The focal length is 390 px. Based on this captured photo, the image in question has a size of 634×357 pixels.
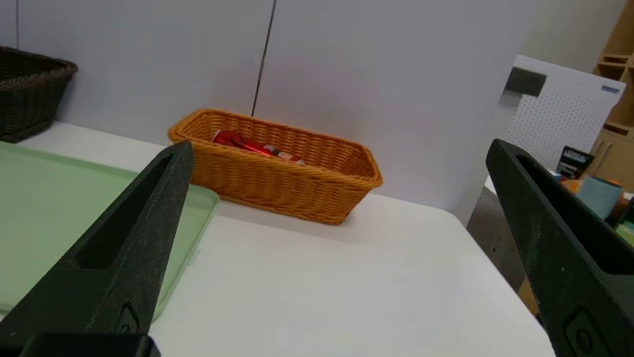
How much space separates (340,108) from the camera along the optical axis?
0.657 m

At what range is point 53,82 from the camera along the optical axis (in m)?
0.552

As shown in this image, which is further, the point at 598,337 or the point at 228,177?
the point at 228,177

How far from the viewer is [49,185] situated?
448mm

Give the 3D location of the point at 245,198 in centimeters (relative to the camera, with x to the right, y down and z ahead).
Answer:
(-9.9, 2.7, 53.3)

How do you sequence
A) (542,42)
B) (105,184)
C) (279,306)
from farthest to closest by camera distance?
(542,42) > (105,184) > (279,306)

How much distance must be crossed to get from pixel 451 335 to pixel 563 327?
0.340 meters

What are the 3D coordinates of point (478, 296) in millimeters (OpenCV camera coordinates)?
(194, 142, 470)

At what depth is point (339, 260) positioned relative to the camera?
46.7 cm

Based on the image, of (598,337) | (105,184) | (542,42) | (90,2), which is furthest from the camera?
(542,42)

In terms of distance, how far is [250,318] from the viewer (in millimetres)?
339

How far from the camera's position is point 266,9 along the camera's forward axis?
0.594 m

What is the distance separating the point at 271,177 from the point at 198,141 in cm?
10.2

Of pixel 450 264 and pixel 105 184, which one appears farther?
pixel 450 264

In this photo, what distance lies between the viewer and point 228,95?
647 millimetres

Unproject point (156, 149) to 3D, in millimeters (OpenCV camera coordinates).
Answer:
(-273, -49, 643)

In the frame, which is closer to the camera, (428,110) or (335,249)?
(335,249)

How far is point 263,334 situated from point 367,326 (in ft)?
0.334

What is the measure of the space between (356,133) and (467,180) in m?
0.226

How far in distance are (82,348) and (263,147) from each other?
557 millimetres

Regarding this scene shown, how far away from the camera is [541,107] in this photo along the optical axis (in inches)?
65.71

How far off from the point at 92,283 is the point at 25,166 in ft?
1.715

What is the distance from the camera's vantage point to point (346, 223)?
562 millimetres
